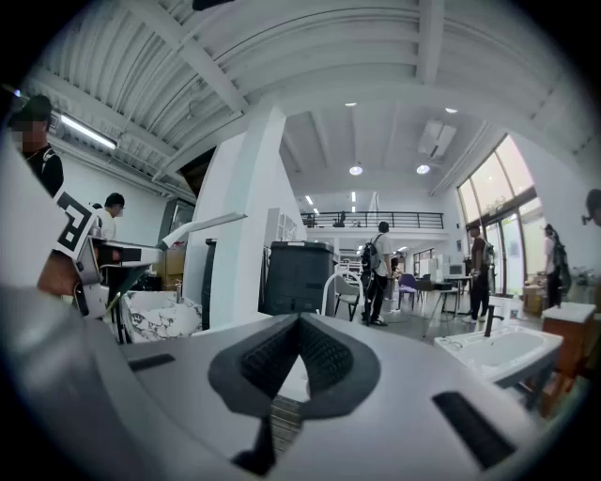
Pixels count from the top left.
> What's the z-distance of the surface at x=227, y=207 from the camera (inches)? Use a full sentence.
In this image, the depth of the surface at x=227, y=207 is roughly 33 inches.
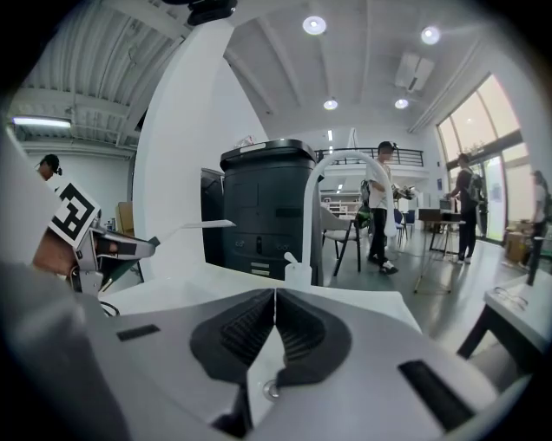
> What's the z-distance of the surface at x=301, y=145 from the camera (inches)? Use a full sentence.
In this image, the depth of the surface at x=301, y=145 is roughly 21 inches.
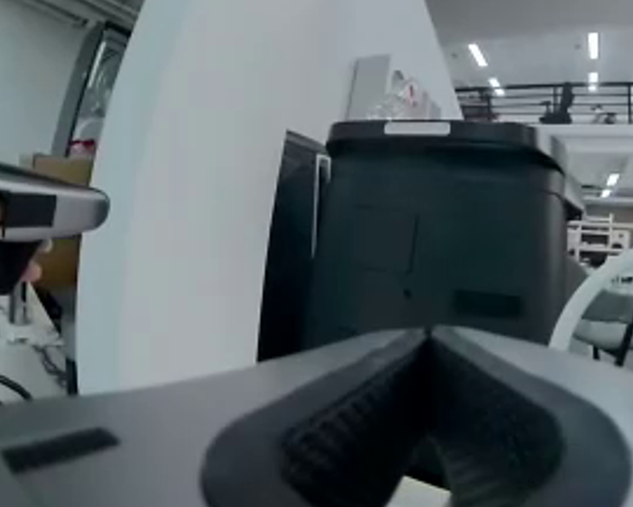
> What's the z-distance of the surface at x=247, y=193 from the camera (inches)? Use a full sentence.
In this image, the depth of the surface at x=247, y=193 is roughly 23 inches.
